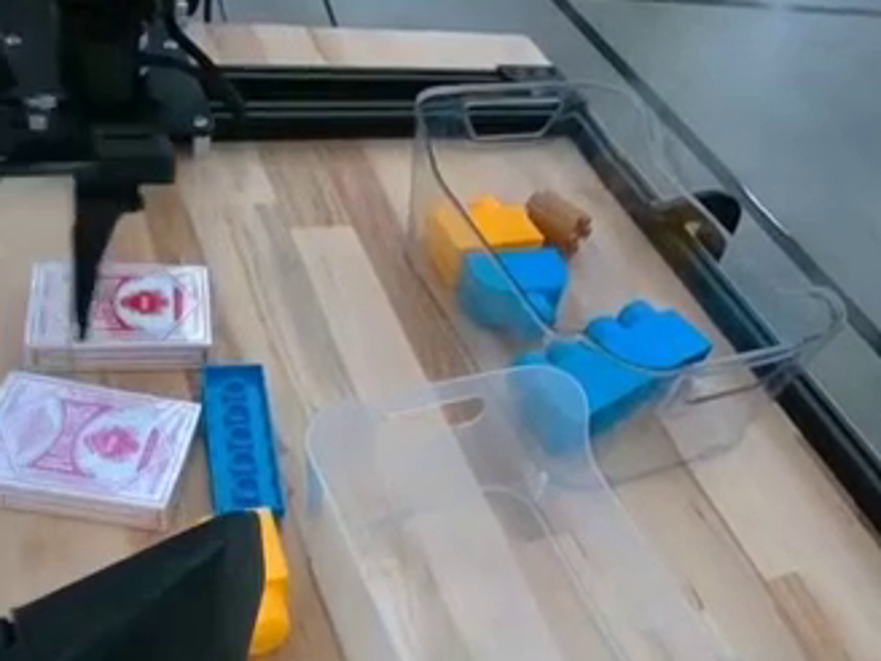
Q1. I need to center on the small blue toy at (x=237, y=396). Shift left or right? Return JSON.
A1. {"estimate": "left"}

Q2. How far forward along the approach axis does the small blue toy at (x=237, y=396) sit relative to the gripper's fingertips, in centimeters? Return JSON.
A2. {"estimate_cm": 33.1}

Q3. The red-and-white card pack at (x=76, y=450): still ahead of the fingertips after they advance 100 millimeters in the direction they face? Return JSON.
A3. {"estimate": true}

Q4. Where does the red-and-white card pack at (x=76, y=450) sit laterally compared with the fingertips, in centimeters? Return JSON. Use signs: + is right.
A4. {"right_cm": -20.8}

